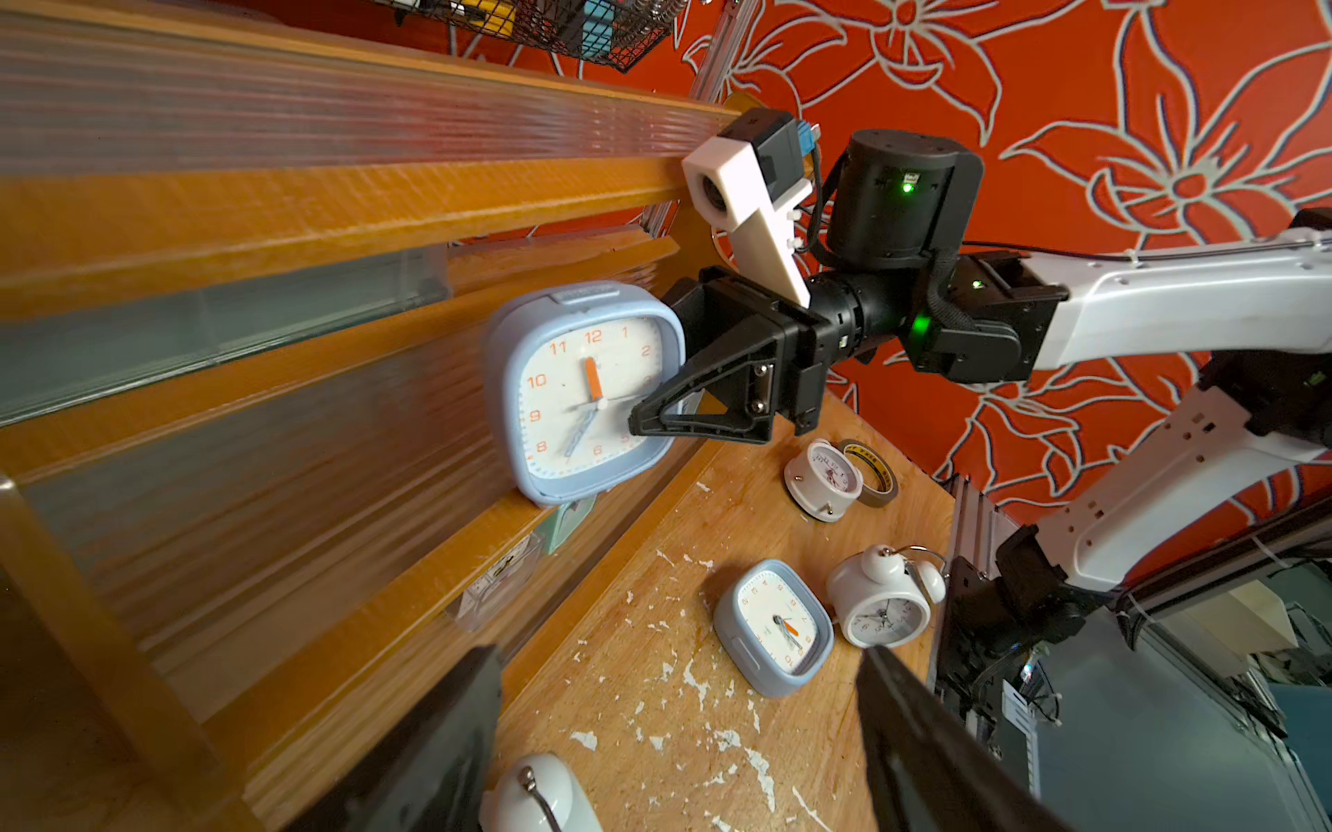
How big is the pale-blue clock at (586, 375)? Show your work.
Real size ~ 10.0 cm
Edges: (570, 285), (606, 488)
Size in the image = sqrt((606 - 570)**2 + (488 - 285)**2) = 206 px
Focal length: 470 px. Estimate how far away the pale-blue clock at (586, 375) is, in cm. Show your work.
Distance from the camera = focal length * real size / size in the image = 470 * 10.0 / 206 = 22.8 cm
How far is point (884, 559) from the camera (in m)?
0.419
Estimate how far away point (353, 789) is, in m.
0.061
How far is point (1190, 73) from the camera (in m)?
0.523
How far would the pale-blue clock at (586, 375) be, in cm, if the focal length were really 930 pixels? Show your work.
Distance from the camera = focal length * real size / size in the image = 930 * 10.0 / 206 = 45.1 cm
